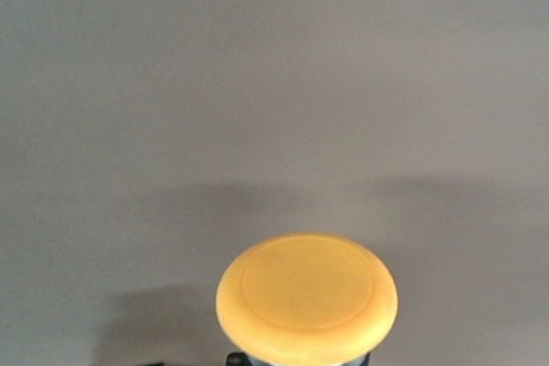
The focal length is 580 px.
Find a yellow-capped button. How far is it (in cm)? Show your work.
Location: (302, 299)
Opposite edges: (216, 301), (396, 301)
Size in pixels = 396 - 216 = 180 px
Real size ≈ 3.9 cm
Distance from the camera = focal length · real size / size in pixels = 580 · 3.9 / 180 = 12.6 cm
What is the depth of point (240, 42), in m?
0.160
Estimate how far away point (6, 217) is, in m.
0.185
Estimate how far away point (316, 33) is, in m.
0.159
